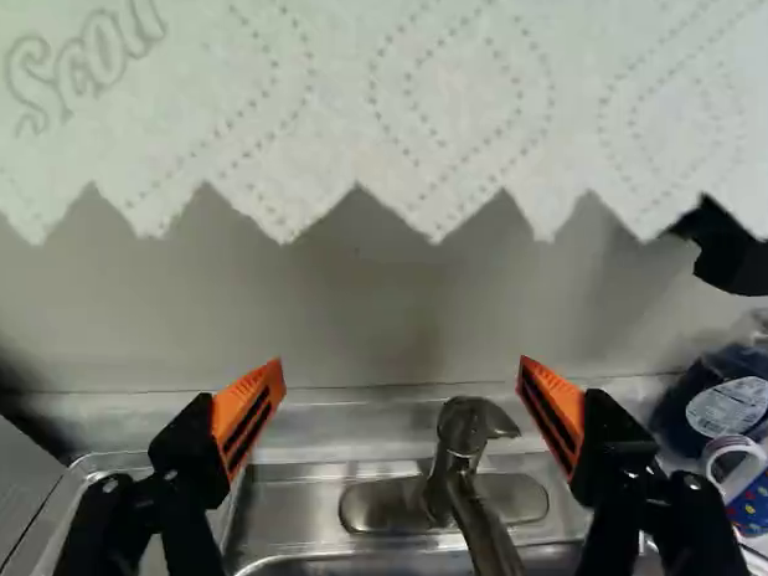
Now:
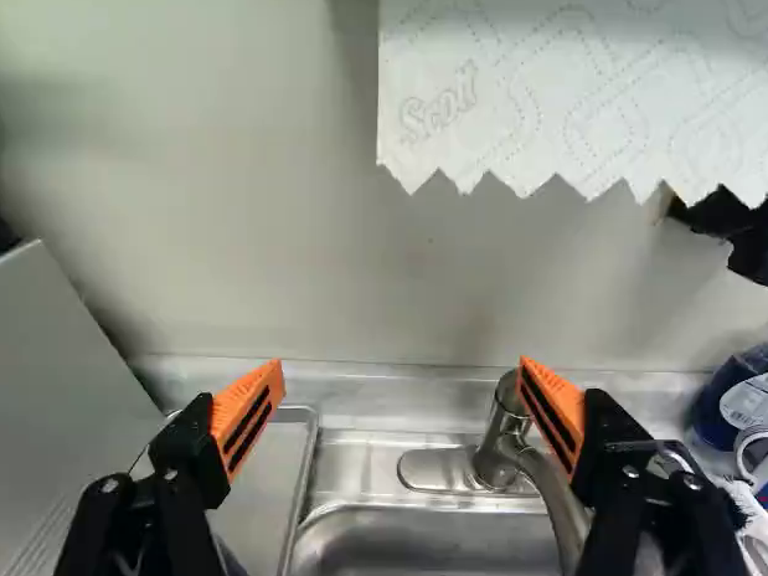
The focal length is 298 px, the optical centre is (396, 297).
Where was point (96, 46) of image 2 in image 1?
out of view
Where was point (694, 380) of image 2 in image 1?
[657, 383]
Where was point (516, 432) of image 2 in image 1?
[463, 471]
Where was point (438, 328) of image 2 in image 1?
[377, 347]
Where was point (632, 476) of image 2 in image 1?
on the gripper
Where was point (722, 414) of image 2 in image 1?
[689, 421]
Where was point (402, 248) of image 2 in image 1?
[319, 260]
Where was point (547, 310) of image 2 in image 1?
[498, 322]
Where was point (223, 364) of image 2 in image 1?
[126, 401]
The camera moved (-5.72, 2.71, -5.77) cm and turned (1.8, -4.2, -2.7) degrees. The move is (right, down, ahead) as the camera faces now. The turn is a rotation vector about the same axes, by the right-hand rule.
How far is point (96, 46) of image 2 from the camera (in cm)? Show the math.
In image 1: out of view, so can't triangulate
Depth by eye ≈ 24.0 cm
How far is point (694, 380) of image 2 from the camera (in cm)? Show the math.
In image 1: (657, 383)
Lens distortion: small
With the camera's turn undone = (657, 383) rotated by (-1.8, 4.2, 2.7) degrees = (696, 414)
Parallax in y = 414 - 380 = 34 px
Pixels from centre = 414 - 297 = 117 px
Depth = (focal length * move down - pixels from centre * move ahead) / parallax = (298 * 2.71 - 117 * (-5.77)) / 34 = (807.58 - (-675.09)) / 34 = 1482.67 / 34 = 43.6 cm
